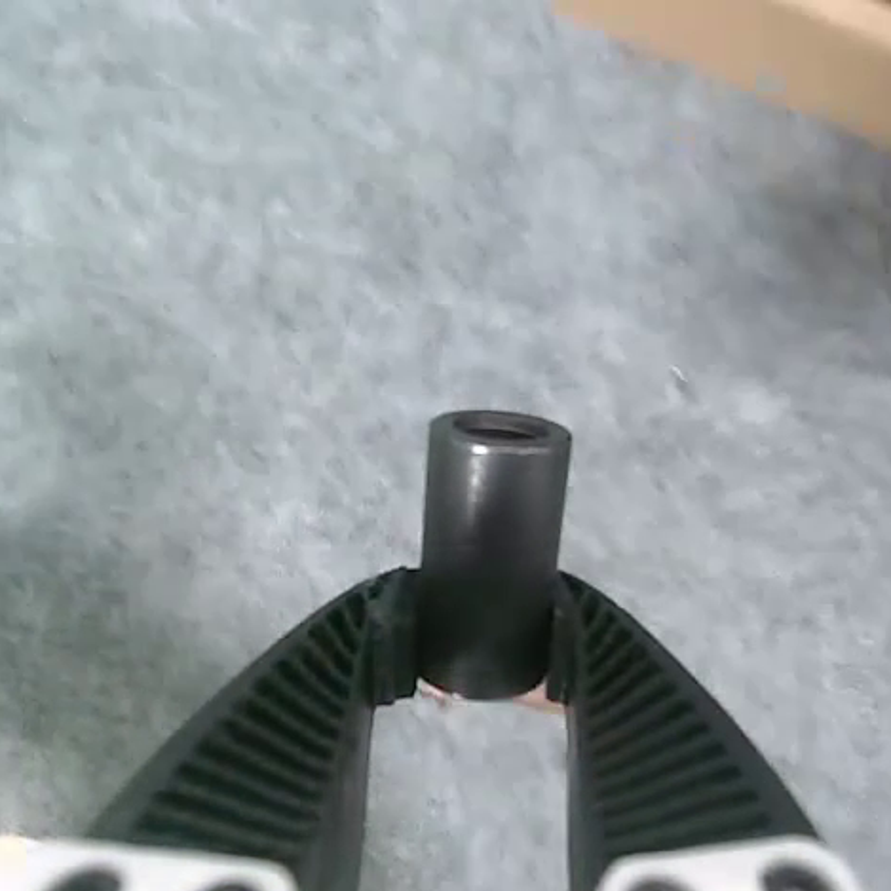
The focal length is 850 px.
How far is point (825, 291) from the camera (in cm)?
22.1
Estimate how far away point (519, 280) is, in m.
0.227
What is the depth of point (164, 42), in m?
0.222
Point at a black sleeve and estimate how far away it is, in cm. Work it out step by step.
Pixel: (496, 534)
Endpoints: (478, 700), (502, 410)
Size in the image = sqrt((502 - 478)^2 + (700 - 410)^2) = 291 px
True size ≈ 4.3 cm
Depth = focal length * true size / size in the image = 850 * 4.3 / 291 = 12.6 cm
